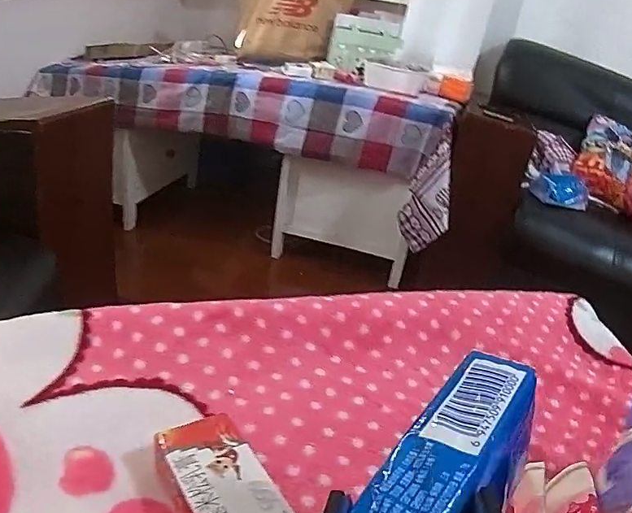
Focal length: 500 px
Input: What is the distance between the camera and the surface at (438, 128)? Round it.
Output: roughly 47 in
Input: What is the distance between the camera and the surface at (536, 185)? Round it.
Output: roughly 47 in
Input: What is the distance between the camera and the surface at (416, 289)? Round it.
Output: roughly 52 in
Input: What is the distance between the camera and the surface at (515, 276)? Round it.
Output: roughly 47 in
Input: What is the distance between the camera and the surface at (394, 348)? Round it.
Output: roughly 13 in
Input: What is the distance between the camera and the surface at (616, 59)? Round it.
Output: roughly 60 in
